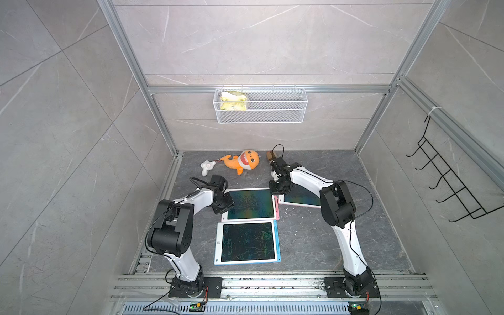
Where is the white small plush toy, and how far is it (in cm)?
(206, 166), 110.0 cm
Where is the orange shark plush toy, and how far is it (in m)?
(247, 159), 1.070 m
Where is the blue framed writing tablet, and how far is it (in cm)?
(239, 242), 86.0 cm
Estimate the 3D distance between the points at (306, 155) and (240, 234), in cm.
64.5
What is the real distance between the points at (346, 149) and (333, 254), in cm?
70.5
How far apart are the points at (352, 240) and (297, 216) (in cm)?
34.8
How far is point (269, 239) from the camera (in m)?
0.867
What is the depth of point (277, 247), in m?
0.847
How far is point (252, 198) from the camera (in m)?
1.006
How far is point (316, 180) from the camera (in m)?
0.658
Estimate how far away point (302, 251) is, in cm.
83.9
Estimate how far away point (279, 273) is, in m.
0.800
